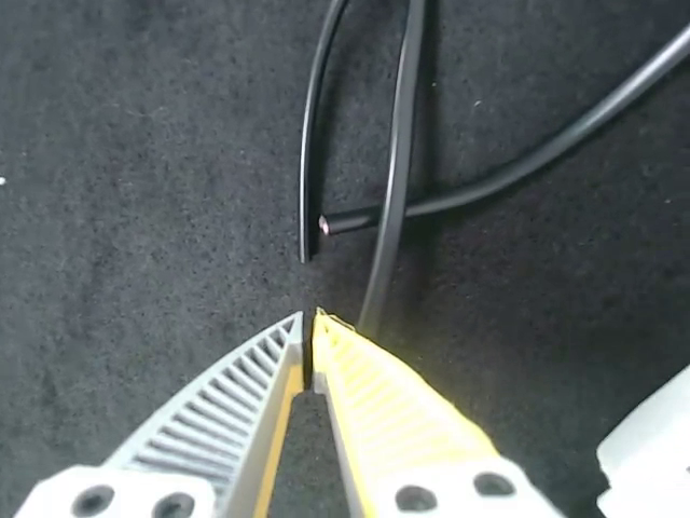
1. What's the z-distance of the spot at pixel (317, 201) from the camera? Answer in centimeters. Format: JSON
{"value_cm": 12.3}
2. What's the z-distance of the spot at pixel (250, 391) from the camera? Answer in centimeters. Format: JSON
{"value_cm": 9.8}
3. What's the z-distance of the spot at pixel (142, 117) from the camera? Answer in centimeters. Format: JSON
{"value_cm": 12.5}
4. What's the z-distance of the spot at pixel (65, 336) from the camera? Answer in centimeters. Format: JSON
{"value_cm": 14.2}
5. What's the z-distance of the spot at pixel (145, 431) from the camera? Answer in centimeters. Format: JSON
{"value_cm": 8.6}
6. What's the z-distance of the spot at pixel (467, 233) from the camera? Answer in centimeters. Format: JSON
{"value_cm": 12.1}
